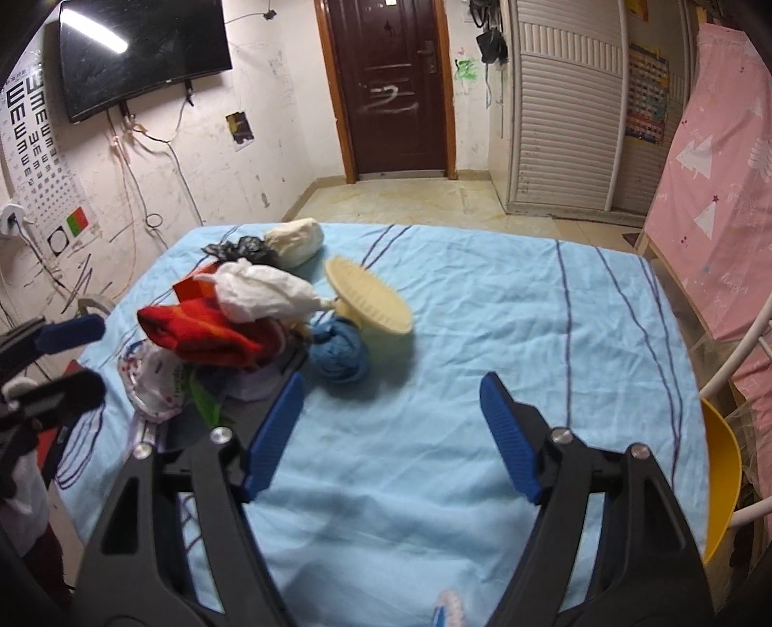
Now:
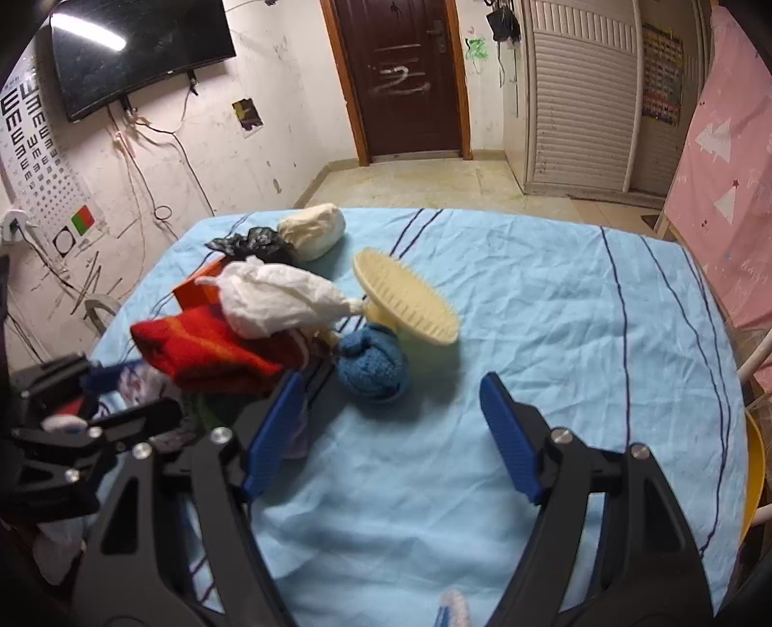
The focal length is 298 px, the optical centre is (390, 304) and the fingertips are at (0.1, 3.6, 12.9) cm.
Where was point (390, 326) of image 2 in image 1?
[354, 320]
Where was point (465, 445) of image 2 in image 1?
[414, 420]
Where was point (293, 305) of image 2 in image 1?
[274, 297]
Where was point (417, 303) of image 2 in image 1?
[379, 303]
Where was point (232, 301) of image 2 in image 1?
[226, 292]
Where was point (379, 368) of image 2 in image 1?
[341, 350]
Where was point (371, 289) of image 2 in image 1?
[341, 291]
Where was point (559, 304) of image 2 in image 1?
[507, 305]
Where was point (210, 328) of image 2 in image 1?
[205, 314]
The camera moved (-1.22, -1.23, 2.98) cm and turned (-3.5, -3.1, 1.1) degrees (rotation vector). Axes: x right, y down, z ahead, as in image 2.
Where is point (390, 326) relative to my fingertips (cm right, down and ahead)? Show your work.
Same point in image 1: (354, 320)
Lens distortion: small
Corrected for the turn = (354, 320) rotated by (3.5, 3.1, -1.1) degrees = (370, 302)
Shift in y = 302 − 326 = -24 px
Pixels from centre = 302 − 304 = -2 px
Depth = (focal length × move down − pixels from centre × move ahead) ÷ shift = (298 × (-1.23) − (-2) × 2.98) ÷ (-24) = (-366.54 − (-5.96)) ÷ (-24) = -360.58 ÷ (-24) = 15.0 cm
Right of the camera = (x − centre x) × depth ÷ focal length = (390 − 390) × 15.0 ÷ 298 = 0.0 cm
Down from the camera = (y − centre y) × depth ÷ focal length = (326 − 304) × 15.0 ÷ 298 = 1.1 cm
Offset = (right, down, depth) − fingertips = (0.0, 1.1, 15.0) − (0.1, 3.6, 12.9) = (-0.1, -2.5, 2.1) cm
Between the fingers? no
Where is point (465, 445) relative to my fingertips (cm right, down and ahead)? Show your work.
Same point in image 1: (414, 420)
Lens distortion: too large to triangulate
Estimated depth ≈ 12.1 cm
Right of the camera ≈ 3.4 cm
Down from the camera ≈ 6.4 cm
Offset = (right, down, depth) − fingertips = (3.4, 6.4, 12.1) − (0.1, 3.6, 12.9) = (3.3, 2.8, -0.8) cm
Between the fingers? no
